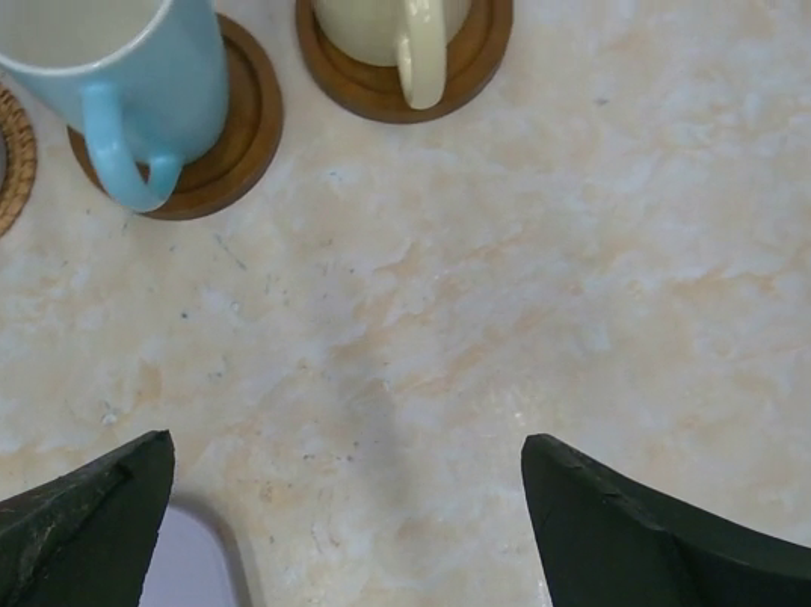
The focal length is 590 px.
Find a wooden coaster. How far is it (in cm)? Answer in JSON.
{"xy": [213, 181], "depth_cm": 29.1}
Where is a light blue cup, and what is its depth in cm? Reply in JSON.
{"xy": [132, 71], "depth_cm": 19.8}
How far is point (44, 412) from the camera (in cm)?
29.4
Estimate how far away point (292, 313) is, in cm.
29.2
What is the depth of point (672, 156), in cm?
29.1
